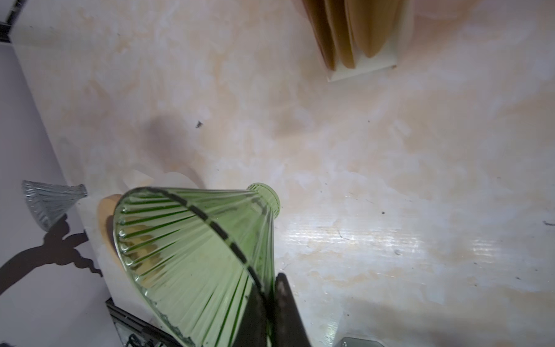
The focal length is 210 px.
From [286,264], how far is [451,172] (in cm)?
18.9

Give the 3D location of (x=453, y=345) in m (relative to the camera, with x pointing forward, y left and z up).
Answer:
(0.198, -0.158, -0.144)

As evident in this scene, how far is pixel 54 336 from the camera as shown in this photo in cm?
55.1

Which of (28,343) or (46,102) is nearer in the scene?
(46,102)

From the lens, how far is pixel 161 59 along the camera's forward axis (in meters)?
0.260

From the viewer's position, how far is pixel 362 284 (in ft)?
0.729

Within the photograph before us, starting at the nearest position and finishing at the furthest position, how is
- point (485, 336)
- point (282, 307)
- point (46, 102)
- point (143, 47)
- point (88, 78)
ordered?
point (282, 307) < point (485, 336) < point (143, 47) < point (88, 78) < point (46, 102)

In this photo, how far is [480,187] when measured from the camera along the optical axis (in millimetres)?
156

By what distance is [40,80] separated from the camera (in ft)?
1.445

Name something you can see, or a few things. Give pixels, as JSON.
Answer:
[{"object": "green ribbed glass dripper", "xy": [191, 248]}]

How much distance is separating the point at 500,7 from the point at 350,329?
0.950ft

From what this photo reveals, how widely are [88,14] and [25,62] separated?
331mm

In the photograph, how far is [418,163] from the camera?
0.169 meters

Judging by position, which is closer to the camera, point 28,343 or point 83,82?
point 83,82

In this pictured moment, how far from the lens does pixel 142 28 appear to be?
10.25 inches

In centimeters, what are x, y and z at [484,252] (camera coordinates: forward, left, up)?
(16.7, -15.8, -5.6)

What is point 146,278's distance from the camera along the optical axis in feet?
0.394

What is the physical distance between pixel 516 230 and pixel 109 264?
2.472 ft
